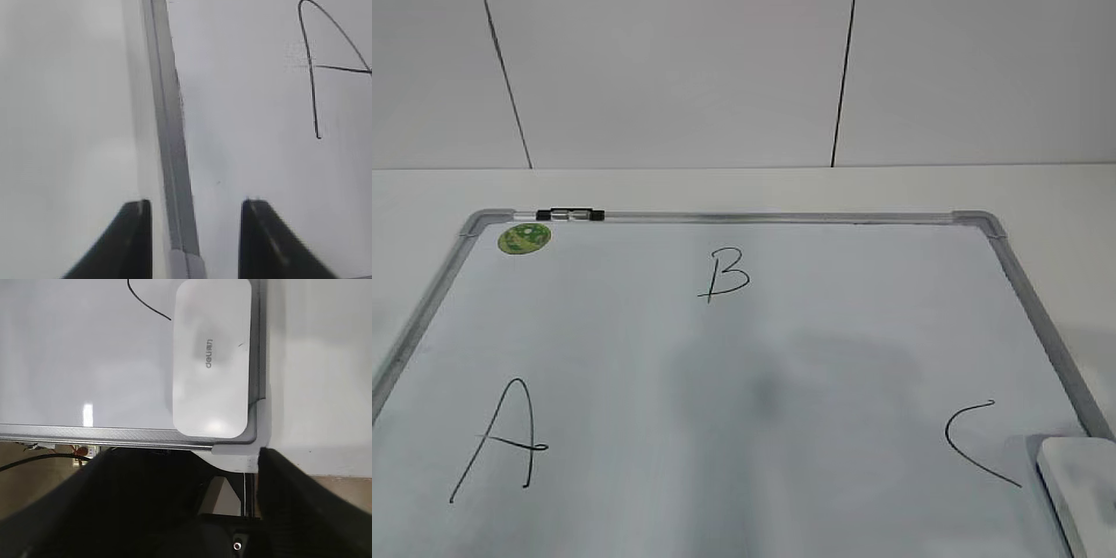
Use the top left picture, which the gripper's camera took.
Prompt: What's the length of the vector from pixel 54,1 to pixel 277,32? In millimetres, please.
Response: 166 millimeters.

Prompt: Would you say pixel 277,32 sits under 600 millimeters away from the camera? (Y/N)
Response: Y.

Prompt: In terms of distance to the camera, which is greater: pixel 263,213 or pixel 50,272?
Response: Pixel 50,272.

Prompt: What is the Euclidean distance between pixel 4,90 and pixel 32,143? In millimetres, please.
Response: 45 millimeters.

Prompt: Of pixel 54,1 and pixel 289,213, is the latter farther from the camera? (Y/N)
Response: N.

